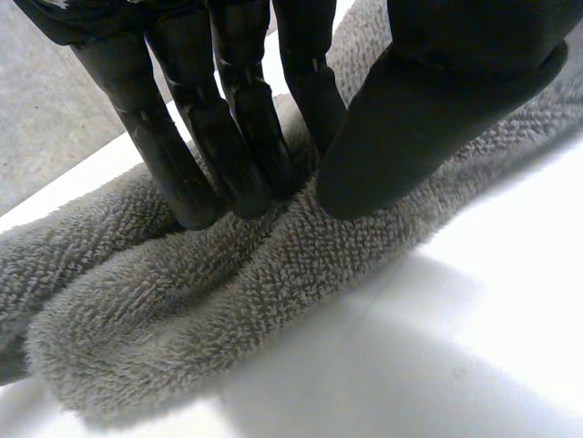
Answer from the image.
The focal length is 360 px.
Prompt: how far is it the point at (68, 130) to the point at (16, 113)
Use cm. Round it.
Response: 6 cm.

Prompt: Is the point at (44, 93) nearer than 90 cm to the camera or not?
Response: Yes.

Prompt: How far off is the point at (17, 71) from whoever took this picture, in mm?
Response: 460 mm.

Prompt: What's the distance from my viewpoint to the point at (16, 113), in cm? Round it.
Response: 47 cm.

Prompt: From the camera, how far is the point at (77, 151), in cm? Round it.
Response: 52 cm.

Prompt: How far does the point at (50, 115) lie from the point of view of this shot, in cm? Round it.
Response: 49 cm.

